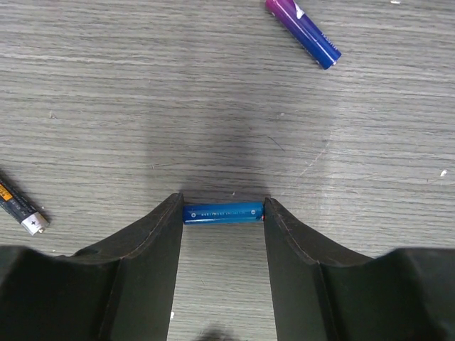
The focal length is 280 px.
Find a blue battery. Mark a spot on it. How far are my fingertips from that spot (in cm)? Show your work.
Where the fingertips would meet: pixel (223, 203), depth: about 14.9 cm
Blue battery: pixel (222, 212), depth: about 14.5 cm
Forward = object depth - fingertip depth = 14.5 - 14.9 = -0.4 cm
Right of the fingertips: about 0.0 cm
Down from the fingertips: about 0.4 cm
Straight-line distance = sqrt(forward^2 + right^2 + down^2) = sqrt((-0.4)^2 + 0.0^2 + 0.4^2) = 0.6 cm
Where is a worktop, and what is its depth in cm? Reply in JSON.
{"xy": [106, 85], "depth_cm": 14.1}
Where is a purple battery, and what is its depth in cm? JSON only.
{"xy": [304, 32], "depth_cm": 12.7}
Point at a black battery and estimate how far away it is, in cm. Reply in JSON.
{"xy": [20, 207], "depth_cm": 14.5}
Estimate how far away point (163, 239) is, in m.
0.10
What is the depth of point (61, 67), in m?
0.14
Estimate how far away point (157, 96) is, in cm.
14.1
